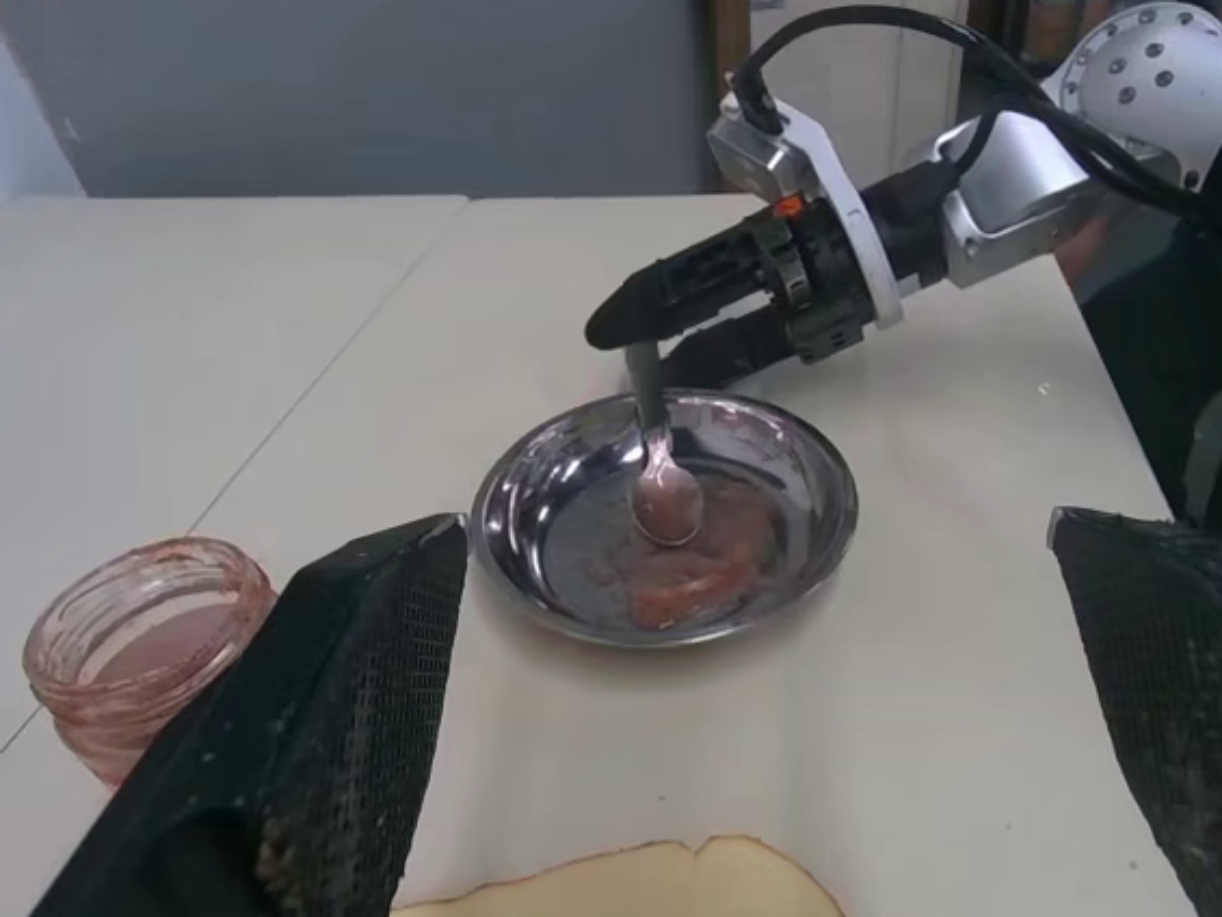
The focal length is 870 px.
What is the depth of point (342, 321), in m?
0.490
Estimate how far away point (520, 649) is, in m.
0.287
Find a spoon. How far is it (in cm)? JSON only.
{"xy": [665, 500], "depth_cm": 31.9}
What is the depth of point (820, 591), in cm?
29.7
